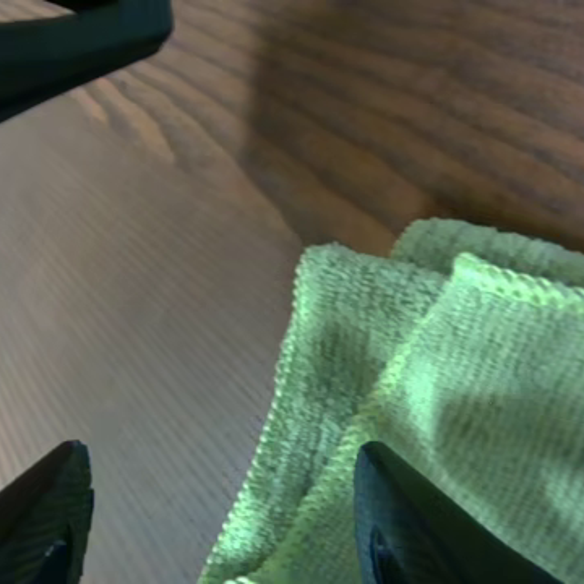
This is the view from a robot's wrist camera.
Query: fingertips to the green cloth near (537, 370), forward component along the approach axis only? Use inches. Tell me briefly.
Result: The green cloth near (537, 370): 0.4 inches.
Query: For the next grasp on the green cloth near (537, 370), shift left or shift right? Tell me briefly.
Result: Right, judging by the image.
